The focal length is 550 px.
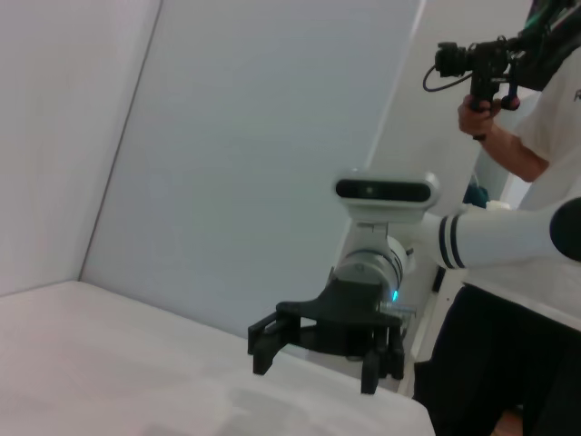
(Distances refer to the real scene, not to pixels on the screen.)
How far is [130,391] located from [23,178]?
0.933ft

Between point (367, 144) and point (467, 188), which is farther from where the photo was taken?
point (467, 188)

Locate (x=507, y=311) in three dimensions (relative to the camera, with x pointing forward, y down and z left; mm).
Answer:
(1019, 166, -407)

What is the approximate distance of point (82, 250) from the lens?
2.861 feet

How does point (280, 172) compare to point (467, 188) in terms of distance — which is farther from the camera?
point (467, 188)

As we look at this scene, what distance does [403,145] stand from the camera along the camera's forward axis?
175.2 centimetres

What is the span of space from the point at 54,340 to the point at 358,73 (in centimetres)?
54.1

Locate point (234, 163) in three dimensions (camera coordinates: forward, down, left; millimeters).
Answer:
(845, -86, 76)

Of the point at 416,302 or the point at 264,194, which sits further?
the point at 416,302

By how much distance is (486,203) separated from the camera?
1.816 meters

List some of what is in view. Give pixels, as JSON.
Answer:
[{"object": "person", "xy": [508, 137]}]

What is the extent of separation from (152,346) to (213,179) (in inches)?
10.61

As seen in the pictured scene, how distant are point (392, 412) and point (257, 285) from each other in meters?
0.269

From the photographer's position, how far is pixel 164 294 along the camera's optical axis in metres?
0.880

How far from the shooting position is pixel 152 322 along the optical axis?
0.812 meters

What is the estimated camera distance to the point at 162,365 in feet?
2.191

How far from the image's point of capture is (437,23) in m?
1.739

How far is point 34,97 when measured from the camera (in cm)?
62.6
